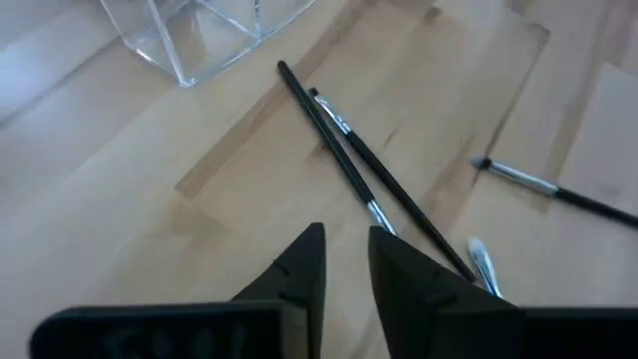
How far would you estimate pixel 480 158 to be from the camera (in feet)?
0.636

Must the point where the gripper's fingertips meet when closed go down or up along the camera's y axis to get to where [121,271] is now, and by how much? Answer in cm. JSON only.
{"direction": "down", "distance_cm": 2.1}

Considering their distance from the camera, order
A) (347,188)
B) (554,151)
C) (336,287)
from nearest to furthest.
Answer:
(336,287), (347,188), (554,151)

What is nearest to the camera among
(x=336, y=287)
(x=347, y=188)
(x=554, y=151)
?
(x=336, y=287)

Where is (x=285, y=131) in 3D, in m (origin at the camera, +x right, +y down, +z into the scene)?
(-0.020, -0.029, 0.183)

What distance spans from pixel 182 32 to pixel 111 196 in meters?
0.111

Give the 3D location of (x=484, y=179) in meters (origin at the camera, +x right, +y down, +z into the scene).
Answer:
(0.096, -0.001, 0.188)

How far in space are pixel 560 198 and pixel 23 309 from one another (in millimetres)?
277

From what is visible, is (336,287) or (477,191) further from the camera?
(477,191)

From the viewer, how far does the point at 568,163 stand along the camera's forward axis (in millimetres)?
201

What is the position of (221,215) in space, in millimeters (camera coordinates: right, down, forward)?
(-50, 17, 160)

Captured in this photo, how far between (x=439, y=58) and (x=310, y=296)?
0.209 meters

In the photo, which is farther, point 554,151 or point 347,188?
point 554,151

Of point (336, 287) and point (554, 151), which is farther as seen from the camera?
point (554, 151)

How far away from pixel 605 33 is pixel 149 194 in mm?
353

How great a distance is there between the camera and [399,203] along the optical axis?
0.573 ft

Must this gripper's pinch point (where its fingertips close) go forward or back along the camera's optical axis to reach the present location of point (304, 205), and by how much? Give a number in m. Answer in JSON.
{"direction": "forward", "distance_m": 0.058}

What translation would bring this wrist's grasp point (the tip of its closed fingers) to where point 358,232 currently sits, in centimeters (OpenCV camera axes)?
(0.9, 0.7, 5.6)

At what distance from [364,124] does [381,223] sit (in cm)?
6.1

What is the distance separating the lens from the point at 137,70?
0.611 ft

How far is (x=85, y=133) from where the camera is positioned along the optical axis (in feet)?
0.552

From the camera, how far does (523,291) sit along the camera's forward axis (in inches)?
6.47

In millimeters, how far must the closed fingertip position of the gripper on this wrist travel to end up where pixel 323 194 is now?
64

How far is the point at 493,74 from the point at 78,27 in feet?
0.885

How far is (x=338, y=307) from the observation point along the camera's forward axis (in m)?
0.151

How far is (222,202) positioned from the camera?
16.3 centimetres

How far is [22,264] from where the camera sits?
14.2 centimetres
